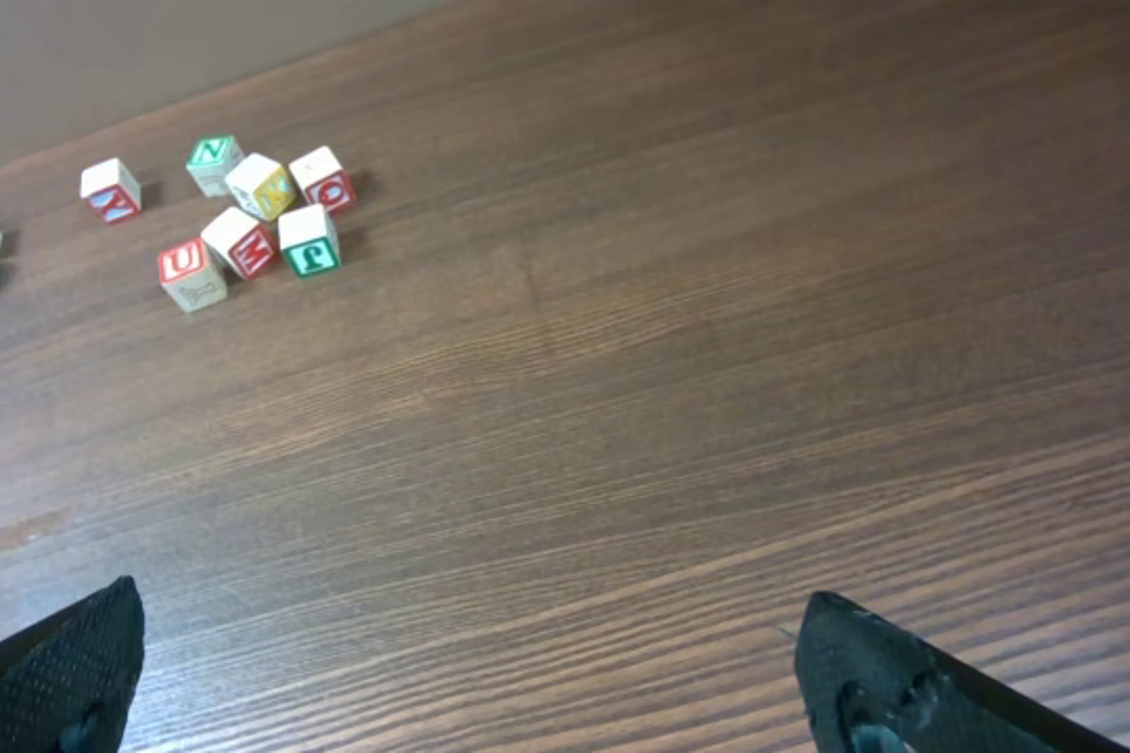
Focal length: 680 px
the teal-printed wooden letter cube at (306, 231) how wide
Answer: In reality, the teal-printed wooden letter cube at (306, 231) is 3.4 cm wide.
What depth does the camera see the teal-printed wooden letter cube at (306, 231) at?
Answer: The depth of the teal-printed wooden letter cube at (306, 231) is 42.0 cm.
